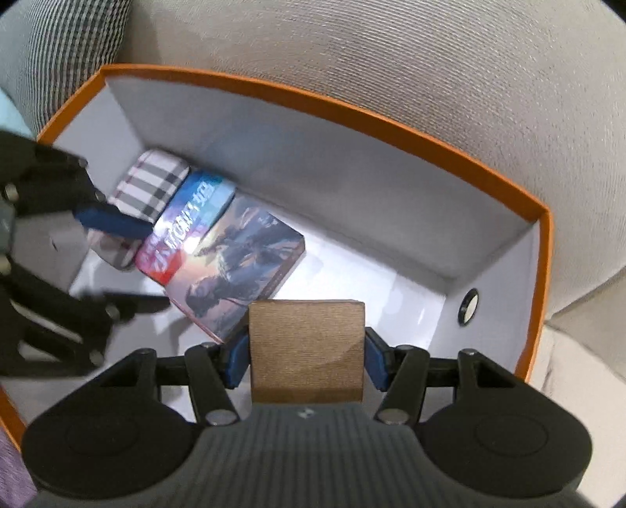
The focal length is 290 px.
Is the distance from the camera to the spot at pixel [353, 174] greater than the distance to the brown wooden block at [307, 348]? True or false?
true
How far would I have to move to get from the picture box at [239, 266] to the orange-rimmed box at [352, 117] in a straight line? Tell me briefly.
roughly 12.8 cm
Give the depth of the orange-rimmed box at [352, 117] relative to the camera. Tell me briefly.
Depth: 13.5 cm.
